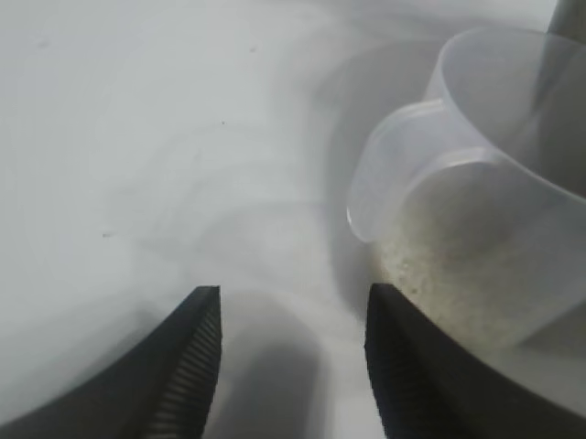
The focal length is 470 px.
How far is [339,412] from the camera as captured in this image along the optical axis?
133 mm

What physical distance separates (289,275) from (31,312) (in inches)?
3.01

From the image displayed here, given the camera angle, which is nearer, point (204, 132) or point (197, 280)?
point (197, 280)

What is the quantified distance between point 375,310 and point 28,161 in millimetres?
132

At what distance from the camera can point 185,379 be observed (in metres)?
0.09

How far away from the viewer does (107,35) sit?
227mm

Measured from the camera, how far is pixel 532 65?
0.15m

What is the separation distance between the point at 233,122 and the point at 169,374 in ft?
0.46

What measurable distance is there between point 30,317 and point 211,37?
0.539 feet

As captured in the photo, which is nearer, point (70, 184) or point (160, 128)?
point (70, 184)

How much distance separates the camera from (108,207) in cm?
16.2

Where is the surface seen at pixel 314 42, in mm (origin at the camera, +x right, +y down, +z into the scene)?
(9, -90, 260)

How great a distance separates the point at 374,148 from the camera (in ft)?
0.34

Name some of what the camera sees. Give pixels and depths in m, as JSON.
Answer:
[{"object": "scoop", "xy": [486, 210], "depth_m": 0.106}]

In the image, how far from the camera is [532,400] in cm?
7.2

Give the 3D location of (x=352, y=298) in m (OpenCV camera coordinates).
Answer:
(0.018, 0.031, 0.158)

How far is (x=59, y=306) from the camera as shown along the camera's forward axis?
13.6 cm
